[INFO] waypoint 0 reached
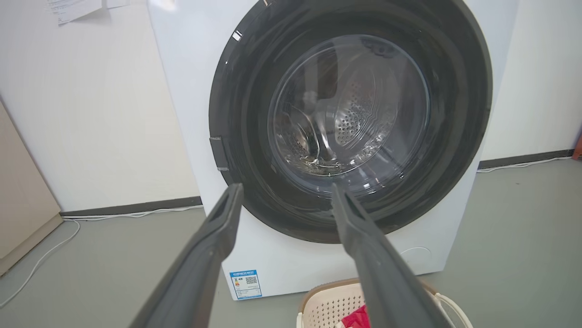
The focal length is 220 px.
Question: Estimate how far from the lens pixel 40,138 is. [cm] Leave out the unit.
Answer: 87.0

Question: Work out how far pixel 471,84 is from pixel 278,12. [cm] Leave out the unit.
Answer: 33.9

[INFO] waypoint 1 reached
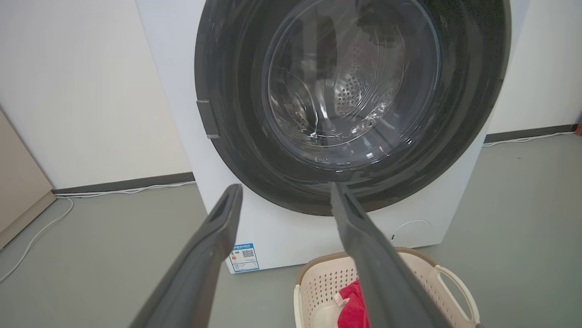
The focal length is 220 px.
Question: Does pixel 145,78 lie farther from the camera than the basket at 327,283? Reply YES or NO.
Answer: YES

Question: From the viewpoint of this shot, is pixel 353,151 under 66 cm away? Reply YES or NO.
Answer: YES

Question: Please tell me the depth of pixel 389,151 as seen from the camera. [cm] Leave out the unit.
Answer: 44.1

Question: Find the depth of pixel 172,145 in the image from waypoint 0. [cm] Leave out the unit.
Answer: 92.4

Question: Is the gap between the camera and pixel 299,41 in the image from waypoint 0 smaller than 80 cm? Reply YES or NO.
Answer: YES

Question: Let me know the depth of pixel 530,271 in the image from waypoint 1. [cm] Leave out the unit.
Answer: 54.1

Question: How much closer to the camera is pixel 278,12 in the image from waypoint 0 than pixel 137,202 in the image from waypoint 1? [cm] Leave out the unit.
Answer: 65.9

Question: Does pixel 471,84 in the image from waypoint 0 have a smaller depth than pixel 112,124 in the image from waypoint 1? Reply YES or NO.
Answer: YES

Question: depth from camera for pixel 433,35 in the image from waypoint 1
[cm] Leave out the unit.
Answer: 34.3

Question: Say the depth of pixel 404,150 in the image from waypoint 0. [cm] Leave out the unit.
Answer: 45.8

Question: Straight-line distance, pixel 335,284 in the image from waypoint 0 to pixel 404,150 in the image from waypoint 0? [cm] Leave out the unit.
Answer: 33.9

